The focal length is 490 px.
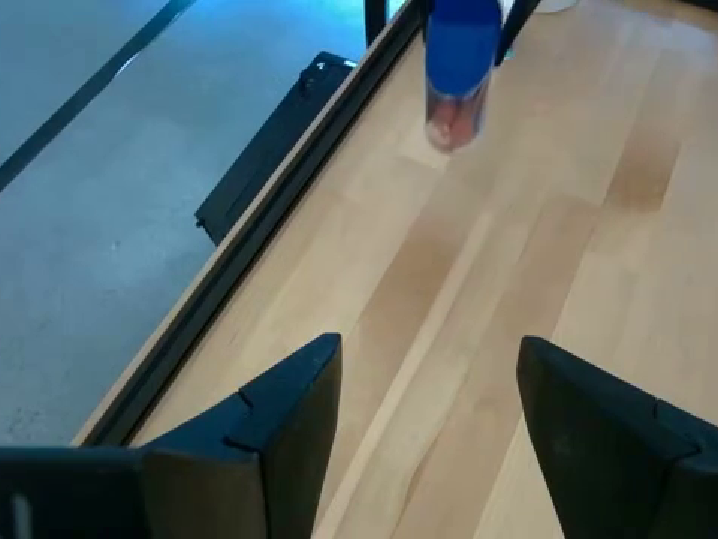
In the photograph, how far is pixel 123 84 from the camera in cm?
166.4

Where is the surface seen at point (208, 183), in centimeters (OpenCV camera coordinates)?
(-44.1, -25.4, 145.8)

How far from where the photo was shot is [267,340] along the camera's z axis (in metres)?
0.392

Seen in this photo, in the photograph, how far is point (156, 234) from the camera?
138.8 cm

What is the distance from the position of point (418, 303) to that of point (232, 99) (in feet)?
4.673

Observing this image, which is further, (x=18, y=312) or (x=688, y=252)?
(x=18, y=312)

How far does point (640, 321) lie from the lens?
0.377m

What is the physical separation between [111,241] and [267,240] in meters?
1.130

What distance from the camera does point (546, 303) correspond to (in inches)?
15.33

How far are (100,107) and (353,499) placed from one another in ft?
5.520

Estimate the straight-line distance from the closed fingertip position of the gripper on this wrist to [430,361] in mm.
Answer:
274

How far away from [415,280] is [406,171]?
116 mm

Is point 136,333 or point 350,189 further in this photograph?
point 136,333

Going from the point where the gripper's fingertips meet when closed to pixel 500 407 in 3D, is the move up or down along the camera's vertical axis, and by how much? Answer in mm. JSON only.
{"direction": "down", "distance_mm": 83}

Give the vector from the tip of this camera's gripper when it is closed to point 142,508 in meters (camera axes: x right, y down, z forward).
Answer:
(-0.033, -0.002, -0.072)

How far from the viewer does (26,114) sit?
5.307ft

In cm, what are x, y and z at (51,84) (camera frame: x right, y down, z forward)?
(-102.6, -61.8, 167.3)

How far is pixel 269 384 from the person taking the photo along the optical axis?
0.079 metres

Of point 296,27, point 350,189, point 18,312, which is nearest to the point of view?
point 350,189

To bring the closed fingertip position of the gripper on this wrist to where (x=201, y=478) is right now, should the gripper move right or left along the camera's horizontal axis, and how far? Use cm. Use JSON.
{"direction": "left", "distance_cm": 3.2}

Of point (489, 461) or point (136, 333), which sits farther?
point (136, 333)

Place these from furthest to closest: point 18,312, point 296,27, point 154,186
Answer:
point 296,27 > point 154,186 > point 18,312

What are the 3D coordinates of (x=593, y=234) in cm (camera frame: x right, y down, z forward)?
(20.8, -3.1, 41.6)

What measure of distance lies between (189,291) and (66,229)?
1.220m

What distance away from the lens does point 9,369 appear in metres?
1.231

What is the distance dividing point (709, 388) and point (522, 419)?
0.147 m

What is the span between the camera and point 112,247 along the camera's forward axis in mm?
1375
